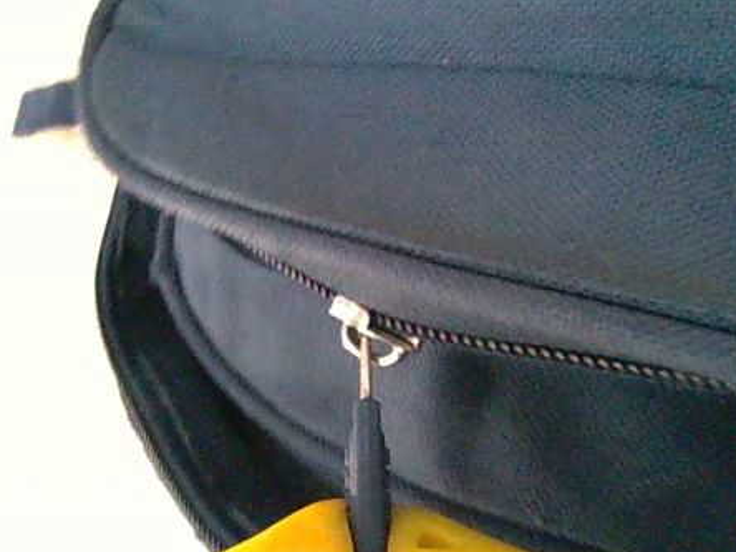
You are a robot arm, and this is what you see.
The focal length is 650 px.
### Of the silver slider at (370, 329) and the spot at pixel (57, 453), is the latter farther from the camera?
yep

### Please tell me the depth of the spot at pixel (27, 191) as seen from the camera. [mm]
298

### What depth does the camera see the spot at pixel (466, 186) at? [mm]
81

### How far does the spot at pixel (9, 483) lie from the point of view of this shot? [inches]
10.1

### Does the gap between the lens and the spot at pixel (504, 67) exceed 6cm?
yep

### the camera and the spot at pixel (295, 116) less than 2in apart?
nope

